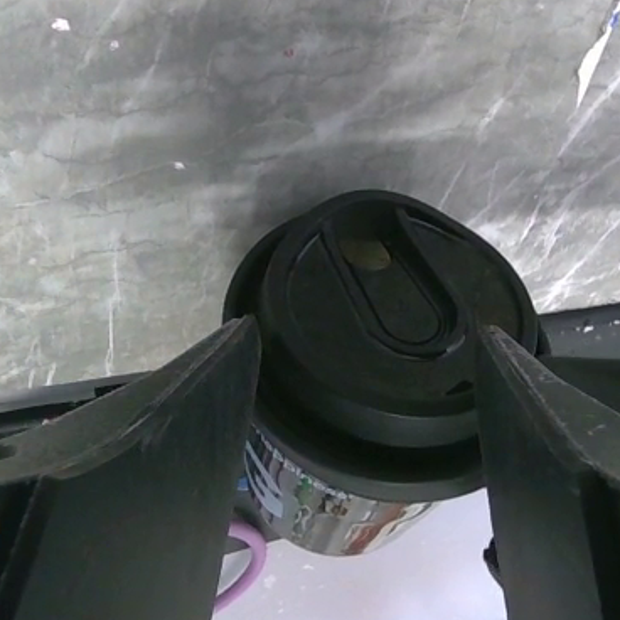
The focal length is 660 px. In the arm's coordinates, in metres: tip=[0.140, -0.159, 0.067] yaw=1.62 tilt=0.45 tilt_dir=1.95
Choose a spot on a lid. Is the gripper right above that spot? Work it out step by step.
Lid: at (379, 288)
Going straight down, the gripper lands at: (305, 227)
Error right in the picture ≈ 0.014 m
Error up in the picture ≈ -0.013 m
Picture right, in the arm's axes = (cos(yaw), sin(yaw)) = (cos(1.62), sin(1.62)) = (-0.049, 0.999)
Picture up, in the arm's axes = (-sin(yaw), cos(yaw)) = (-0.999, -0.049)
Move = error right × picture right + error up × picture up = 0.014 × (-0.049, 0.999) + (-0.013) × (-0.999, -0.049) = (0.012, 0.015) m
Target = tip + move = (0.140, -0.159) + (0.012, 0.015) = (0.152, -0.144) m
Distance to move = √(0.012² + 0.015²) = 0.019 m
Lined up (within 0.02 m)? 0.019 < 0.02, so yes
